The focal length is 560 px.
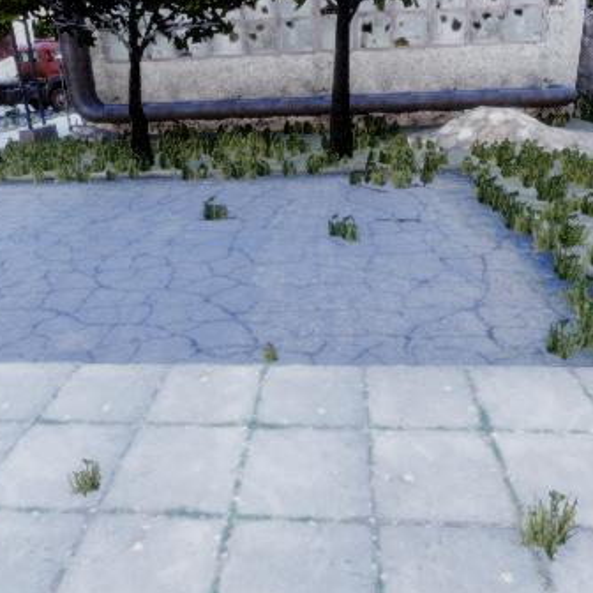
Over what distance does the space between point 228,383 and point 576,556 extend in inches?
124

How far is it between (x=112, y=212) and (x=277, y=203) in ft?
11.2

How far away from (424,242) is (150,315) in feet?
14.8

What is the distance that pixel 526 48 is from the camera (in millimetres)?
19408

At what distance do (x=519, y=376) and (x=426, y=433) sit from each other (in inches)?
52.1

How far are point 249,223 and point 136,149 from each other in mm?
6425

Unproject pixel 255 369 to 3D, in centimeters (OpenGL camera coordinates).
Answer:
(-43, -72, -584)

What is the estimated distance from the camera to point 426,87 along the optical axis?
2019 cm

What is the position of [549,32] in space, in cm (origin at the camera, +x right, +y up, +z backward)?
(884, 928, -1915)

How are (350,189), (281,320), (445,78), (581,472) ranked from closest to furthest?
(581,472), (281,320), (350,189), (445,78)

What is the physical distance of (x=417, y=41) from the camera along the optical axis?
20.5 metres

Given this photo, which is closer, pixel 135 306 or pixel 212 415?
pixel 212 415

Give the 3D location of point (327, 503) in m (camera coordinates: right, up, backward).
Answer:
(0.22, -1.46, -4.21)

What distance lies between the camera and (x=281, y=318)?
6855 mm

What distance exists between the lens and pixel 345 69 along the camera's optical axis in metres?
14.6

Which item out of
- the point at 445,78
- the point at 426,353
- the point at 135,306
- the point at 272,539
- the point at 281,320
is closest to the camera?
the point at 272,539

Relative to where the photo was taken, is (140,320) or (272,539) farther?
(140,320)

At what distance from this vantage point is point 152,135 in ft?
70.2

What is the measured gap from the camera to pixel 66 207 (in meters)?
12.0

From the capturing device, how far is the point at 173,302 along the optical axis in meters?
7.38

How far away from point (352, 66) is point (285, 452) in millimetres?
18287

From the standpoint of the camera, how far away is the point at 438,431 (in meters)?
4.88

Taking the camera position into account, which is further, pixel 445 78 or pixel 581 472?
pixel 445 78
